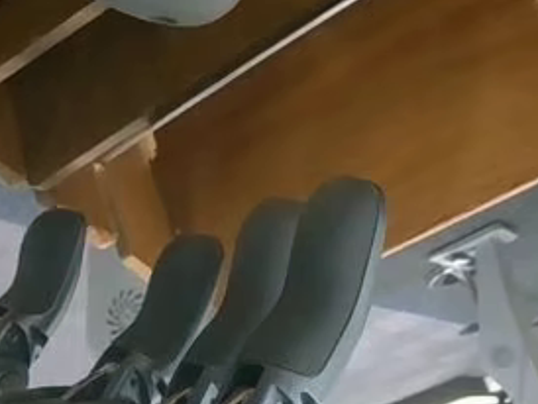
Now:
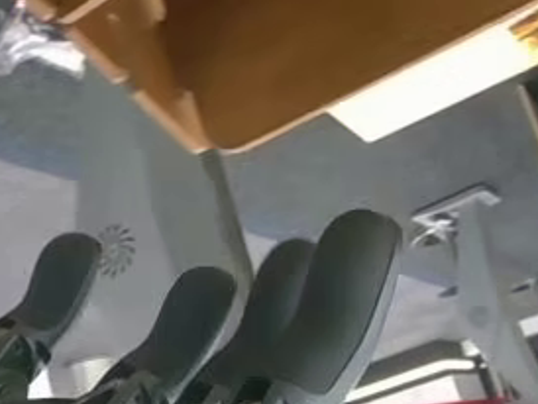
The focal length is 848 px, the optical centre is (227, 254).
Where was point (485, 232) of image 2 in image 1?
[504, 269]
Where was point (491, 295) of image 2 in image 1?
[514, 333]
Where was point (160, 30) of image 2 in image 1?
[156, 179]
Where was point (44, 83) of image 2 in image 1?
hidden
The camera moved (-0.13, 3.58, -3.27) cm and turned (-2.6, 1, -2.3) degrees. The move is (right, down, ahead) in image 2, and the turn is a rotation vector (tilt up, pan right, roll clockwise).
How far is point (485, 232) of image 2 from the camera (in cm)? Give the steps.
In image 1: (504, 269)
Lens distortion: small
Corrected for the turn = (504, 269) rotated by (2.6, -1, 2.3) degrees = (488, 241)
Disparity in y = 241 - 232 = 9 px, too small to triangulate
Estimated depth ≈ 348.6 cm
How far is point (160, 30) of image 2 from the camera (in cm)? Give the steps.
In image 1: (156, 179)
Lens distortion: small
Corrected for the turn = (156, 179) rotated by (2.6, -1, 2.3) degrees = (145, 137)
Disparity in y = 137 - 30 = 107 px
Pixels from centre = 137 - 254 = -117 px
Depth = (focal length × move down - pixels from centre × move ahead) / disparity = (848 × 3.58 - (-117) × (-3.27)) / 107 = (3035.84 - 382.59) / 107 = 2653.25 / 107 = 24.8 cm
